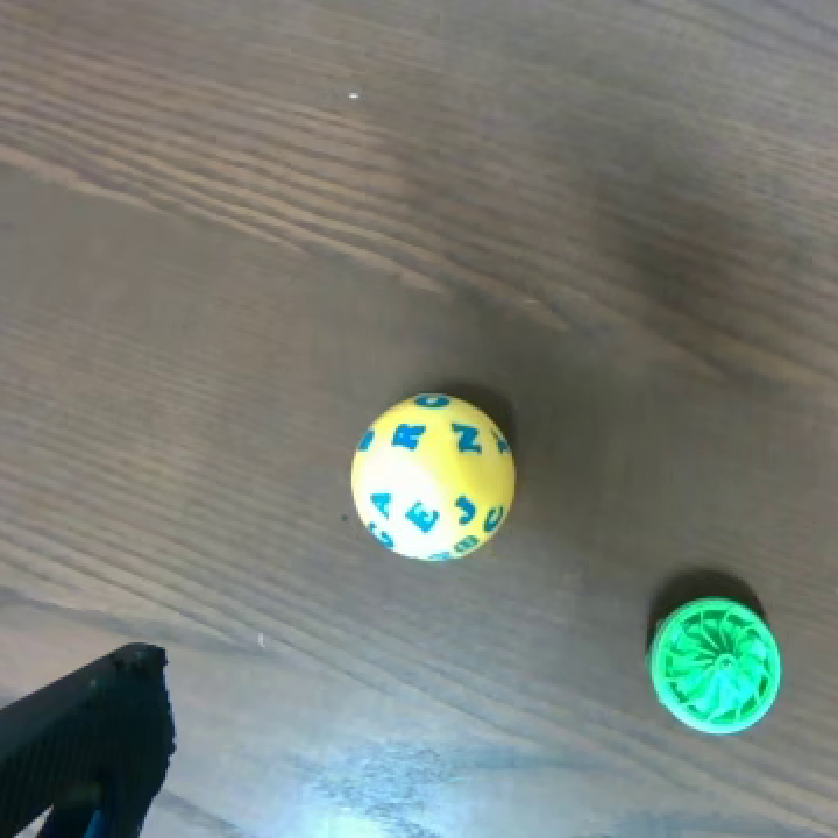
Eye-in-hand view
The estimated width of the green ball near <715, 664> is 5.3 cm.
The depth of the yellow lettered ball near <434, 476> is 28.0 cm.
